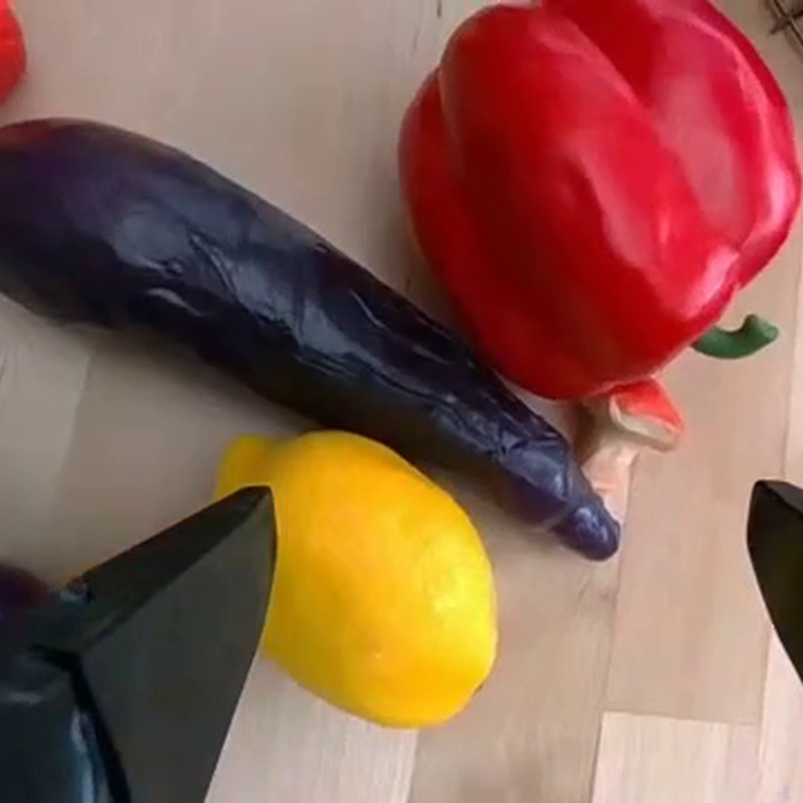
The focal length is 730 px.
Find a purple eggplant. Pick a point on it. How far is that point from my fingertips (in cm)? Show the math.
Where the fingertips would meet: at (504, 526), depth ≈ 10.9 cm
Purple eggplant: at (105, 230), depth ≈ 14.1 cm
Forward = object depth - fingertip depth = 14.1 - 10.9 = 3.2 cm
Right of the fingertips ≈ -7.4 cm
Down from the fingertips ≈ -5.2 cm
Straight-line distance = sqrt(forward^2 + right^2 + down^2) = sqrt(3.2^2 + (-7.4)^2 + (-5.2)^2) = 9.6 cm
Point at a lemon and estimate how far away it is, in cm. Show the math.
Location: (378, 636)
Opposite edges: (325, 434), (411, 725)
Span in the image = sqrt((411 - 325)^2 + (725 - 434)^2) = 303 px
Real span ≈ 6.1 cm
Depth = focal length * real span / span in the image = 730 * 6.1 / 303 = 14.7 cm
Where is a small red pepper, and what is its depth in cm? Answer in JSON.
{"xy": [601, 163], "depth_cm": 13.1}
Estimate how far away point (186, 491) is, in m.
0.175
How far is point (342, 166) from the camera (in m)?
0.194
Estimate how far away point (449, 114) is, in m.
0.145
